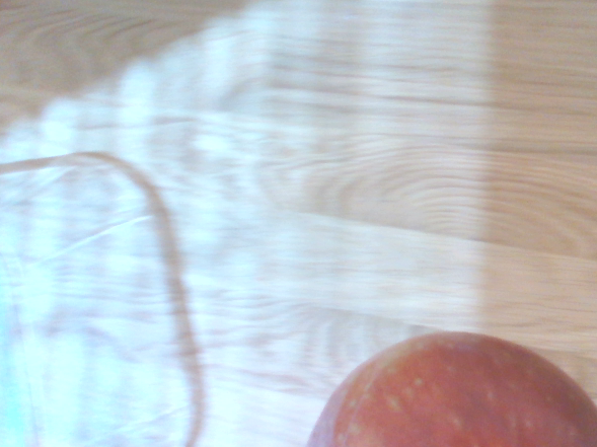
Question: Where along the depth axis is the spot at pixel [52, 183], counting from the camera? Roughly is fine. Don't use digits.
Answer: Thirty-six centimetres

Question: Could you check if the spot at pixel [468, 264] is closer to the camera than 24 centimetres?
Answer: No

Question: What is the Euclidean distance between the spot at pixel [366, 213] and the spot at pixel [390, 235]? Roughly is fine. Don't use digits.
Answer: Two centimetres

Question: What's the distance to the spot at pixel [147, 369] from the camera position? Roughly is fine. Don't use digits.
Answer: Thirty-four centimetres

Question: I need the actual distance from the spot at pixel [506, 36] to the spot at pixel [52, 183], not the on-screen one. Roughly is fine. Don't use digits.
Answer: Twenty-seven centimetres

Question: Depth of the spot at pixel [506, 36] from the viewer? Roughly is fine. Don't use digits.
Answer: Thirty-three centimetres

Question: What's the distance from my viewpoint to the spot at pixel [390, 235]? Roughly is fine. Don't use digits.
Answer: Thirty-three centimetres

